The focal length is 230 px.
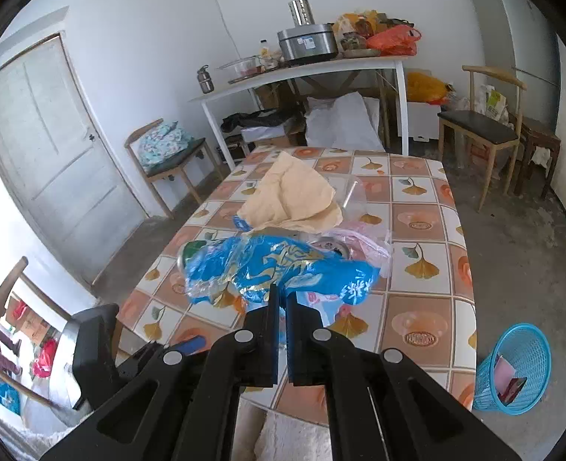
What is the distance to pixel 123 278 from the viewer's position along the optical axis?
1.298 metres

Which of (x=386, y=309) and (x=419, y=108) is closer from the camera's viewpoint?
(x=386, y=309)

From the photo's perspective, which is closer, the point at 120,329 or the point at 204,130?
the point at 120,329

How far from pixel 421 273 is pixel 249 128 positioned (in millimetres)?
1380

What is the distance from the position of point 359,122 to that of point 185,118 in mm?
1438

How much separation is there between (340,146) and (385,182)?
45.01 inches

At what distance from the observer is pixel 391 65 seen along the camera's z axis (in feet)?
2.265

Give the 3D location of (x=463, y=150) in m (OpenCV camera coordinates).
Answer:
(1.185, -0.530, 1.094)

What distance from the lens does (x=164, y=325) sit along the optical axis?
0.331 metres

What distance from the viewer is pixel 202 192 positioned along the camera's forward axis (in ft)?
5.912

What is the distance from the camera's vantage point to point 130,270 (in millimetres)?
1344

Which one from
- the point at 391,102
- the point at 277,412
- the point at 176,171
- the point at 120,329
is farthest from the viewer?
the point at 391,102

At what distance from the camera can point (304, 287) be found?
0.413 ft

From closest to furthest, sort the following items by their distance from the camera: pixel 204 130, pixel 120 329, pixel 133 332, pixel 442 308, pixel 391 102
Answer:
pixel 442 308, pixel 133 332, pixel 120 329, pixel 391 102, pixel 204 130

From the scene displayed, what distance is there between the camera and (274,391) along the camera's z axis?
222 millimetres

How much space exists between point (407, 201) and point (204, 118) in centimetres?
204.9

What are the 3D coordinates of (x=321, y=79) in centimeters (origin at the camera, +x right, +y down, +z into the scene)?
(38.4, -147.8, 188.3)

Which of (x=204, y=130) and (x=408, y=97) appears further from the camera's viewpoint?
(x=204, y=130)

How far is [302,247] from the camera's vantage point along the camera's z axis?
0.149 metres

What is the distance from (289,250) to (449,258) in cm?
28.5

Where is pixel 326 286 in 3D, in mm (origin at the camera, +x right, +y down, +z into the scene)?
(24, 32, 125)

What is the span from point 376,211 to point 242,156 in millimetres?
1799

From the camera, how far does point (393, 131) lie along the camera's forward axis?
5.077 feet
